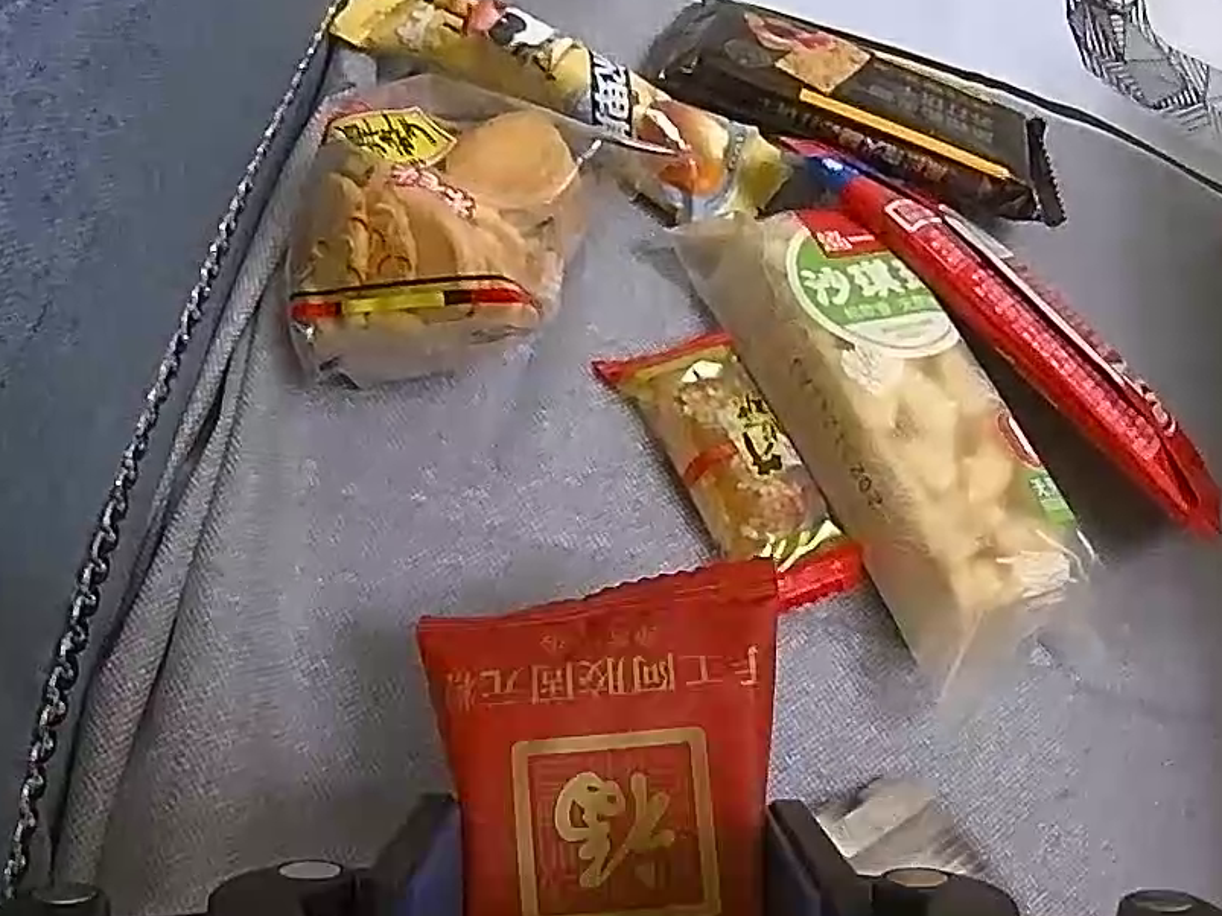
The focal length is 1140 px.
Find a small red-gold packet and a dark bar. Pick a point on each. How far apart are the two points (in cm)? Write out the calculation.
Small red-gold packet: at (729, 449), depth ≈ 23.0 cm
Dark bar: at (845, 102), depth ≈ 28.3 cm
Gap across the image ≈ 10.7 cm
Depth gap = 28.3 - 23.0 = 5.3 cm
Straight-line distance = √(gap across the image² + depth gap²) = √(10.7² + 5.3²) = 11.9 cm
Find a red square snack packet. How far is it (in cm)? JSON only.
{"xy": [614, 831], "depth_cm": 14.2}
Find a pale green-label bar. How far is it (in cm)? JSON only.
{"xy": [895, 420], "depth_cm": 22.6}
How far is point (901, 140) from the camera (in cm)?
28.2
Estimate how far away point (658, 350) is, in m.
0.25
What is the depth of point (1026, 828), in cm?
21.8
